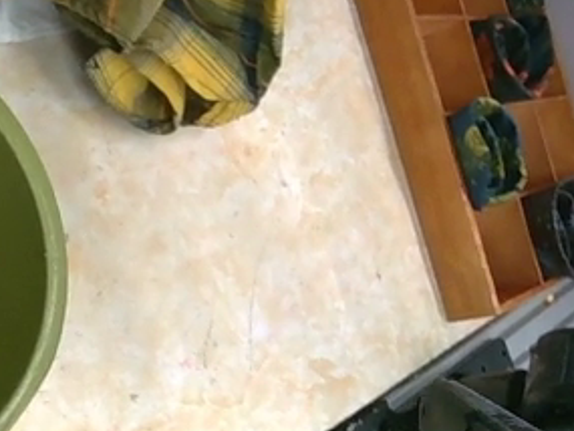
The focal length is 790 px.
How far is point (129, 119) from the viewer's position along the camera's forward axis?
471 mm

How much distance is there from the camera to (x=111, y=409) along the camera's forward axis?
0.44 metres

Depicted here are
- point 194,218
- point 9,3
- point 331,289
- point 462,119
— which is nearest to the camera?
point 9,3

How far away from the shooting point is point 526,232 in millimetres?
750

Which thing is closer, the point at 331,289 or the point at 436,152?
the point at 331,289

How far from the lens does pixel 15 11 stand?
454mm

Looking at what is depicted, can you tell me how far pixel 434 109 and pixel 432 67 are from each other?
0.09m

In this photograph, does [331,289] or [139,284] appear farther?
[331,289]

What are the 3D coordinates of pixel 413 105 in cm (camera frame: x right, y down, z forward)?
(10.6, -9.2, 70.3)

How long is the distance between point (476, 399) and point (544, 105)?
767 mm

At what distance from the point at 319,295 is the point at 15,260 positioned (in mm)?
365

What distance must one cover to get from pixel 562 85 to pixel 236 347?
20.66 inches

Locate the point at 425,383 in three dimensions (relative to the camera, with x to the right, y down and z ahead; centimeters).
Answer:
(11.4, 14.0, 65.9)

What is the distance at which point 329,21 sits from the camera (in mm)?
690

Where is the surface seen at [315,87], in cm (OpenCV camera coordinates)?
(2.1, -10.1, 65.5)

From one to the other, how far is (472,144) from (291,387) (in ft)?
0.86

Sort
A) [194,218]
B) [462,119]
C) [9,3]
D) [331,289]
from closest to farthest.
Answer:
1. [9,3]
2. [194,218]
3. [331,289]
4. [462,119]

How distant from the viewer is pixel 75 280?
1.470 ft

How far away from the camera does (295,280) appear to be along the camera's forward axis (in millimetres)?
582

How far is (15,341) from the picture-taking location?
243 millimetres

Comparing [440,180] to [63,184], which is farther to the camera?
[440,180]

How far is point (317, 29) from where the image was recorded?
2.217 ft

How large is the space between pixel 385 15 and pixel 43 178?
51.2 centimetres
